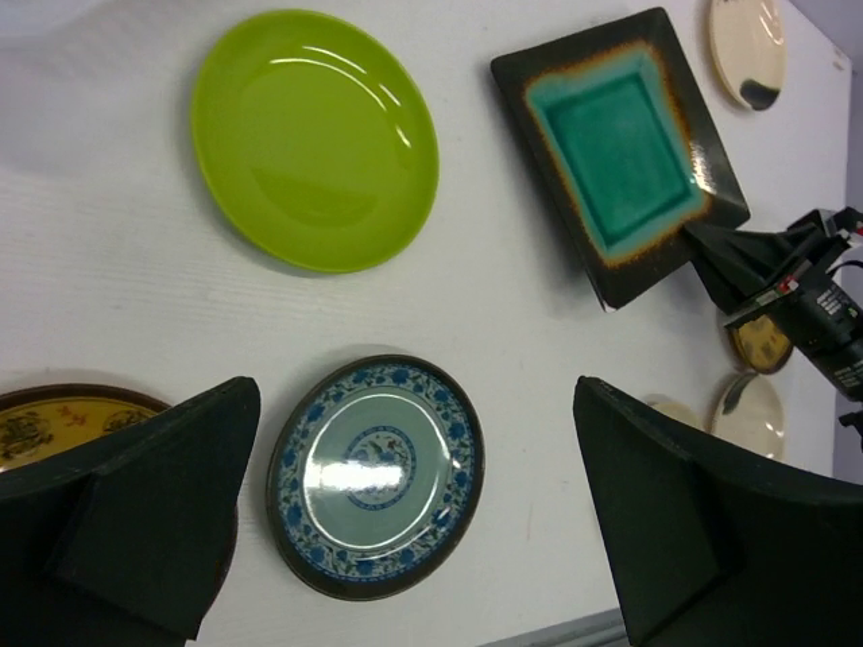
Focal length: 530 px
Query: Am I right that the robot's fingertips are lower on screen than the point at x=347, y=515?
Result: No.
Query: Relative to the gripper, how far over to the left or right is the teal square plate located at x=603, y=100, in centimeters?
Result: 14.0 cm right.
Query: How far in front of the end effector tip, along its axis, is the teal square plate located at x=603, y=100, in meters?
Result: Approx. 0.324 m.
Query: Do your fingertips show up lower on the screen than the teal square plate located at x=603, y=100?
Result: Yes.
